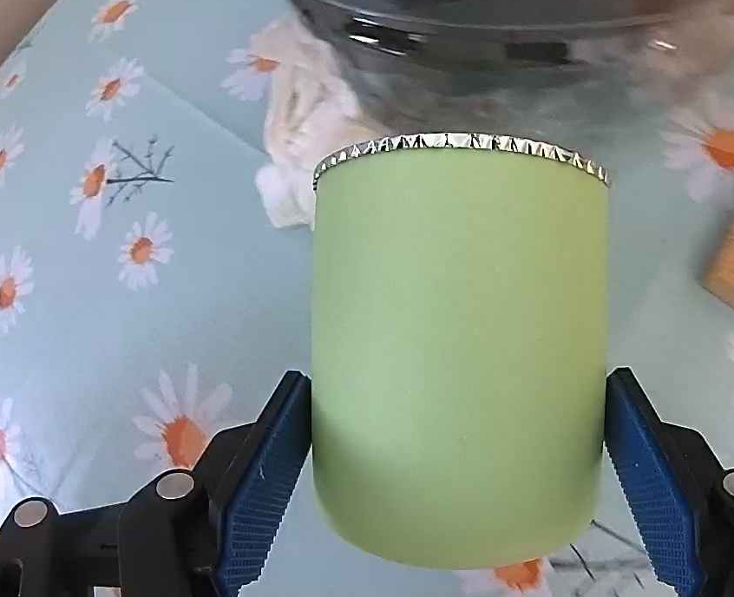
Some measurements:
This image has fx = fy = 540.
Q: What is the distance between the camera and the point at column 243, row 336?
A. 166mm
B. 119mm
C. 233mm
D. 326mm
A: C.
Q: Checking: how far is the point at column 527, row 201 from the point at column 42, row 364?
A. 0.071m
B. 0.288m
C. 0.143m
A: B.
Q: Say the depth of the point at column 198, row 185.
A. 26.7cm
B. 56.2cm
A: A.
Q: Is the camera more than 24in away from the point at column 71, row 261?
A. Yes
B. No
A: B.
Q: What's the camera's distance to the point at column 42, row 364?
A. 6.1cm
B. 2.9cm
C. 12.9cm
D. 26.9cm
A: D.
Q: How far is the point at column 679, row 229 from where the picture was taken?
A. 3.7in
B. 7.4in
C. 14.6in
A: B.
